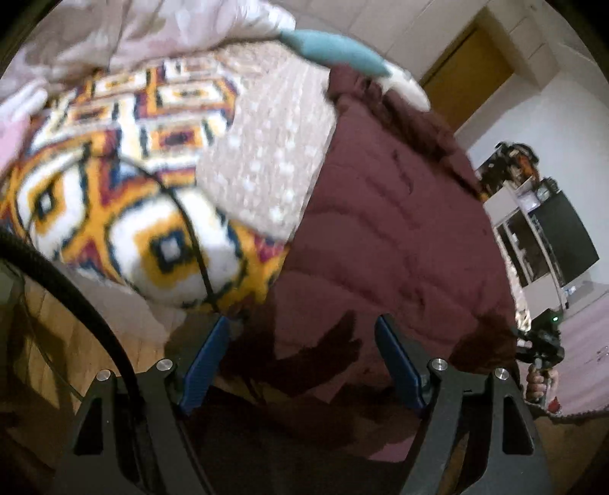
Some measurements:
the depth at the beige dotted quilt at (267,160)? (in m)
approximately 0.210 m
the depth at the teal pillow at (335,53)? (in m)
approximately 0.644 m
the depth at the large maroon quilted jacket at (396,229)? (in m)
approximately 0.225 m
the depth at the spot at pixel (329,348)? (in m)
approximately 0.154 m
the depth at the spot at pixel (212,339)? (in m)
approximately 0.088 m
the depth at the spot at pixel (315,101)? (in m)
approximately 0.367 m
